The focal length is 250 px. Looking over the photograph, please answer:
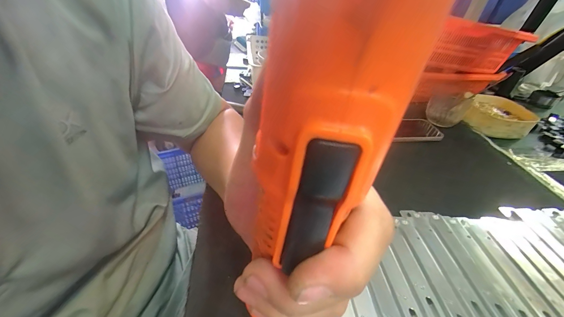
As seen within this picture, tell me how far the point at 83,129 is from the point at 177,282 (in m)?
0.234

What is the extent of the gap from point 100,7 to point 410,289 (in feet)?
1.267

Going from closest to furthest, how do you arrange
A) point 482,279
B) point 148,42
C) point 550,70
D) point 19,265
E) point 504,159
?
point 19,265
point 148,42
point 482,279
point 504,159
point 550,70

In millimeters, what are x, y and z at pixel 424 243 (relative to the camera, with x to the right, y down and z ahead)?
(187, 112, 325)

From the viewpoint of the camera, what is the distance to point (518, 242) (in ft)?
1.123

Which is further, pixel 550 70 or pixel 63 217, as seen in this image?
pixel 550 70

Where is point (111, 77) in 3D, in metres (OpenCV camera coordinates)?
(-0.136, -0.064, 0.198)

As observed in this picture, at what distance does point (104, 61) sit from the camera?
18.9cm

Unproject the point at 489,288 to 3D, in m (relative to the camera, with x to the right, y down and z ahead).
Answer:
(0.238, 0.149, 0.284)

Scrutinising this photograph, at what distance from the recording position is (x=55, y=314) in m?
0.200

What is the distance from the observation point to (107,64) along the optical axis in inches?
7.56

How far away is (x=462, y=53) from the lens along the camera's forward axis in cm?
58.9

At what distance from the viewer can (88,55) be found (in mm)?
179

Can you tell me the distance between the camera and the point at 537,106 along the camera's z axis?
2.538 ft

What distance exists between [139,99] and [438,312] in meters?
0.376

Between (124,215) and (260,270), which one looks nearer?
(260,270)

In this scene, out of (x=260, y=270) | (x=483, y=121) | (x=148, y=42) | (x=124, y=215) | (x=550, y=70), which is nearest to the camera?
(x=260, y=270)

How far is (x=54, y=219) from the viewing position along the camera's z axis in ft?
0.579

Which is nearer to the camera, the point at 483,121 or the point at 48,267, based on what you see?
the point at 48,267

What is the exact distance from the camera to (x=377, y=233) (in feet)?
0.317

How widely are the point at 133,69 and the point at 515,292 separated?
18.10 inches

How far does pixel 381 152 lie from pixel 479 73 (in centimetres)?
77.0

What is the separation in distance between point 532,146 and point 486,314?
0.522m
